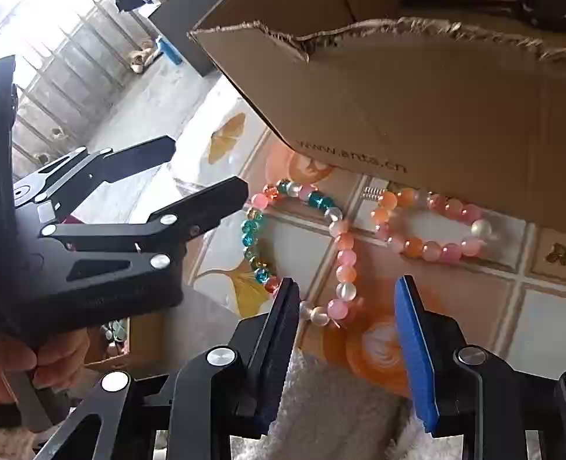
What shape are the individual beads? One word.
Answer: Round
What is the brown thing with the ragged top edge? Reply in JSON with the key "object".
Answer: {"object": "cardboard box"}
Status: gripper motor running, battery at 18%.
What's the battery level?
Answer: 18%
Camera-to-spot @ x=548, y=8 range, in inches?
Answer: ~6.3 inches
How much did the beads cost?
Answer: Can't tell from the photo.
